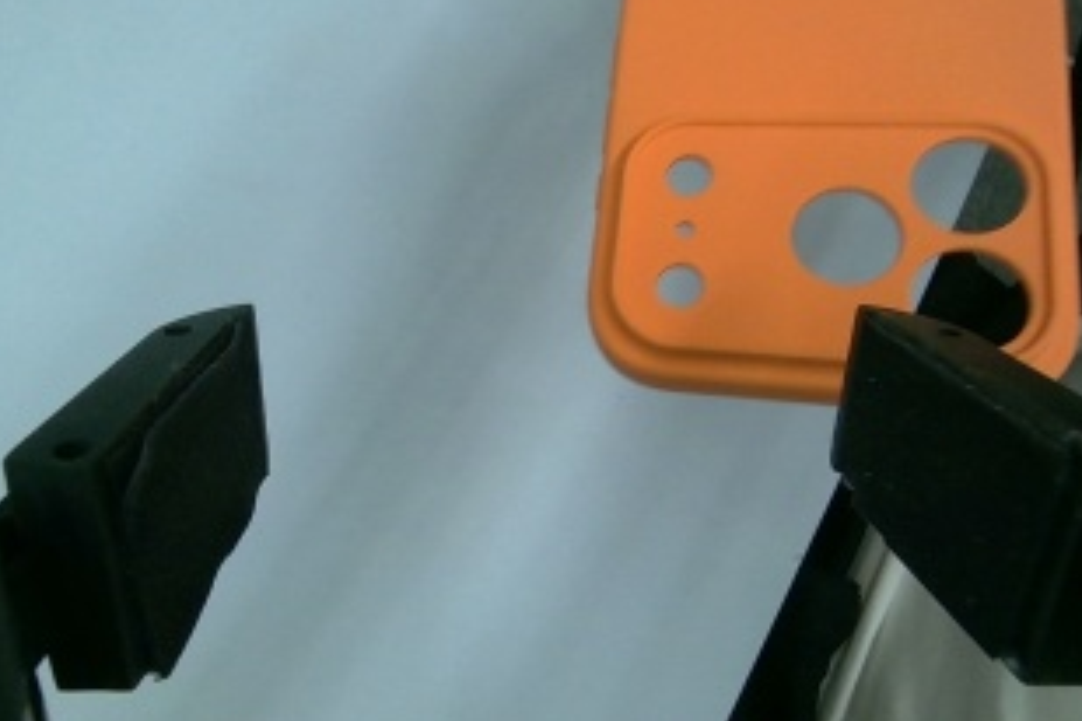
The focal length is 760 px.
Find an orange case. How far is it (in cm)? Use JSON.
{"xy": [828, 47], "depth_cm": 13.3}
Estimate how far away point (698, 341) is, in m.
0.12
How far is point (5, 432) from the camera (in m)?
0.23
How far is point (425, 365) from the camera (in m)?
0.25
